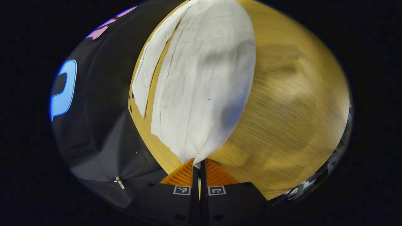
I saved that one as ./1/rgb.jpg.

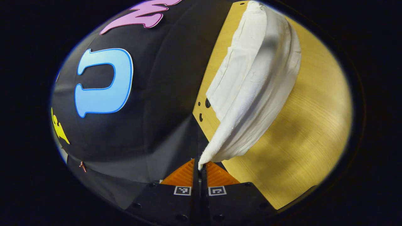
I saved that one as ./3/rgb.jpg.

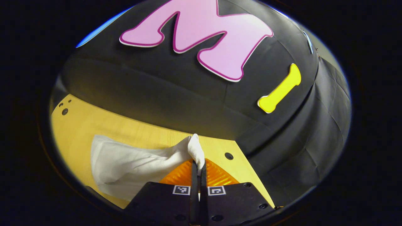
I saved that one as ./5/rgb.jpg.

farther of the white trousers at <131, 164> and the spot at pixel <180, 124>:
The spot at pixel <180, 124>.
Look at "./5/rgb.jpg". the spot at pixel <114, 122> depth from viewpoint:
27.5 centimetres.
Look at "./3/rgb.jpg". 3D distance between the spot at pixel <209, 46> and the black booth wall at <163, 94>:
35.3 centimetres.
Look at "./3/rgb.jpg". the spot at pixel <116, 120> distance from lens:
34.8 centimetres.
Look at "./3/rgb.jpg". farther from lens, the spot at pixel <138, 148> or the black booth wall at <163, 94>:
The spot at pixel <138, 148>.
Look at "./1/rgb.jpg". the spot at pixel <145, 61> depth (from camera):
28.8 centimetres.
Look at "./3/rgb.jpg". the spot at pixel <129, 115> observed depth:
37.8 centimetres.
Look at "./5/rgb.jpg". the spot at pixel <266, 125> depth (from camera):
51.0 centimetres.
